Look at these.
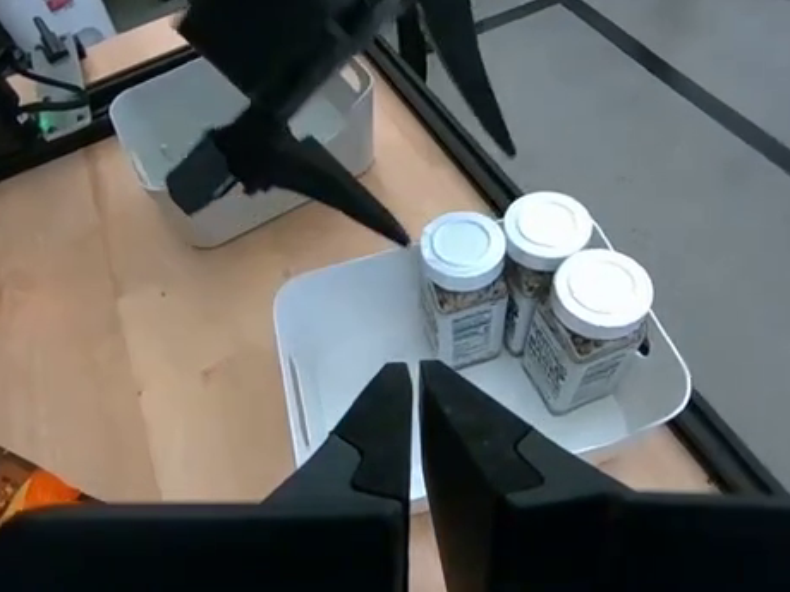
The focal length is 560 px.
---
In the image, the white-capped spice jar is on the right.
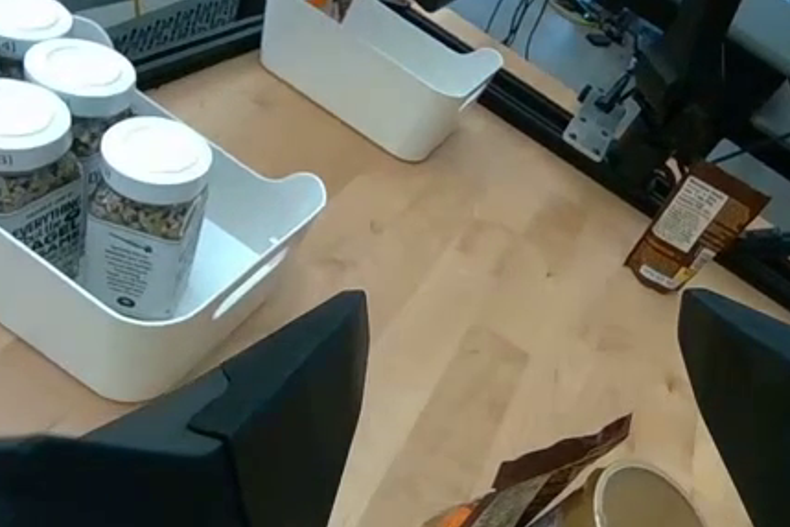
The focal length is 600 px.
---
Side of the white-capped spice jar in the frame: left.
